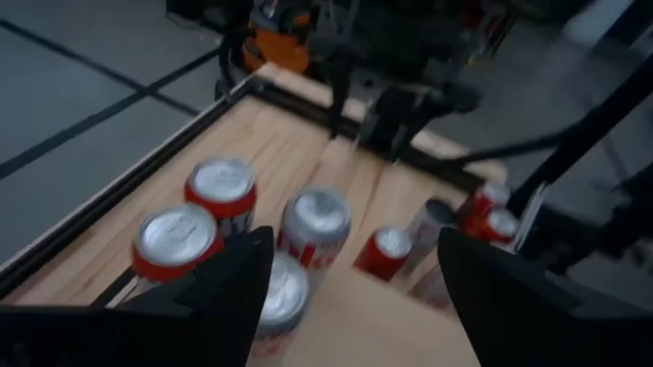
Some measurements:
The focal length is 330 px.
Q1. Horizontally speaking, is the silver-topped can at (178, 240) between the silver Diet Coke can at (316, 220) and the left edge of the image?
A1. yes

Q2. In a frame centered on the red can at (380, 261) with image x pointing right, is the x coordinate of the silver-topped can at (178, 240) negative or positive?
A2. negative

Q3. If pixel size alone were used to judge real size, would that method underestimate or overestimate the silver Diet Coke can at (316, 220) relative to the red can at (380, 261)?
A3. overestimate

Q4. Consider two claims. First: the silver-topped can at (178, 240) is farther from the lens than the red can at (380, 261). Second: the red can at (380, 261) is farther from the lens than the silver-topped can at (178, 240). Which one is correct, the second claim or the first claim?
A4. the second claim

